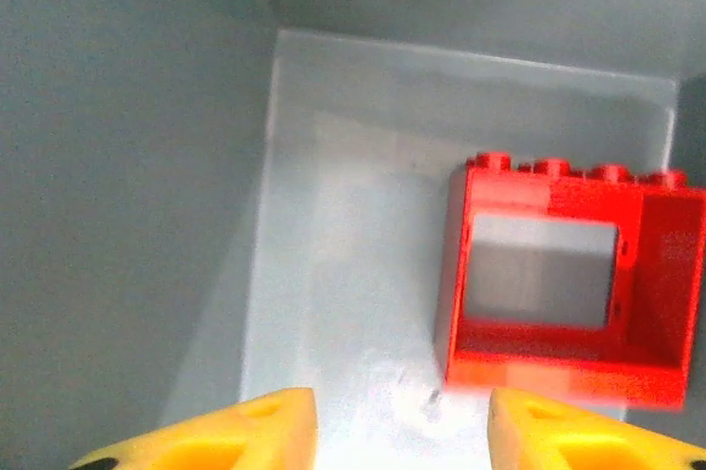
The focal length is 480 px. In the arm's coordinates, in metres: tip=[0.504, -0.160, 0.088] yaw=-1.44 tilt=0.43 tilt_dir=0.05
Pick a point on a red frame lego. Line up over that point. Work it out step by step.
Red frame lego: at (633, 362)
Going straight down, the gripper lands at: (394, 340)
Error right in the image ≈ 0.065 m
Error up in the image ≈ -0.001 m
Image right, in the arm's axes = (cos(yaw), sin(yaw)) = (cos(-1.44), sin(-1.44)) = (0.130, -0.991)
Image up, in the arm's axes = (-sin(yaw), cos(yaw)) = (0.991, 0.130)
Move = error right · image right + error up · image up = 0.065 · (0.130, -0.991) + (-0.001) · (0.991, 0.130) = (0.007, -0.065) m
Target = tip + move = (0.504, -0.160) + (0.007, -0.065) = (0.511, -0.225) m
Distance to move = √(0.007² + (-0.065)²) = 0.065 m
Lined up to begin with (within 0.02 m)? 0.065 ≥ 0.02, so no
